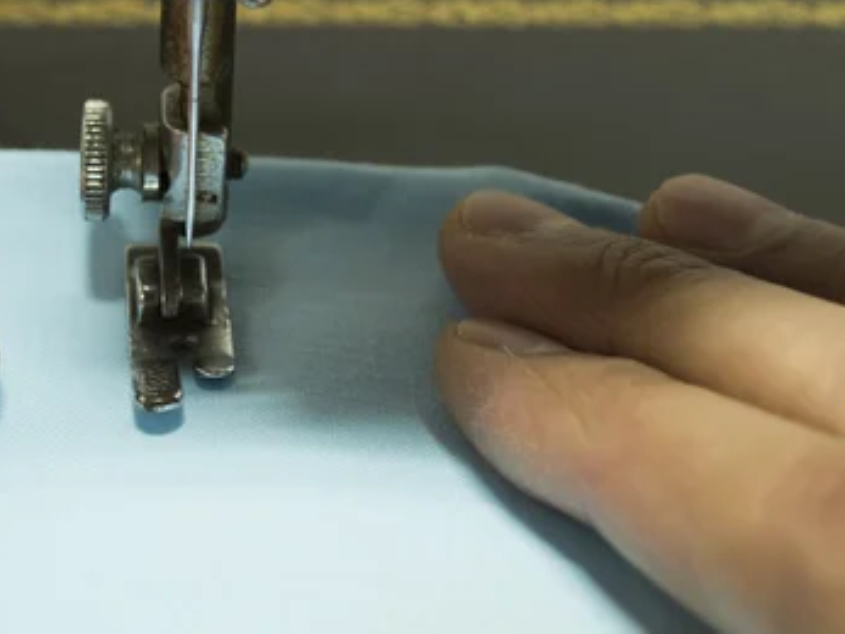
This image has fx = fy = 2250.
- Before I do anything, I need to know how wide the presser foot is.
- Roughly 11mm.
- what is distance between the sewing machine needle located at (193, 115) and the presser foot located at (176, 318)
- It comes to 26mm.
